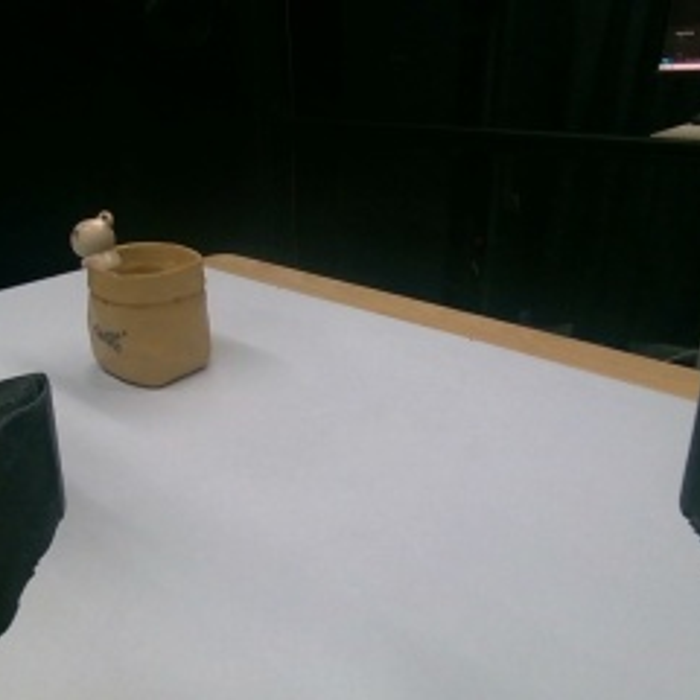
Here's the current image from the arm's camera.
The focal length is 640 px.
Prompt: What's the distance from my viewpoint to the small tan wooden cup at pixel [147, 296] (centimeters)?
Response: 38.5

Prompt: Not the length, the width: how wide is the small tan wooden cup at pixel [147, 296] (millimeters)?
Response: 74

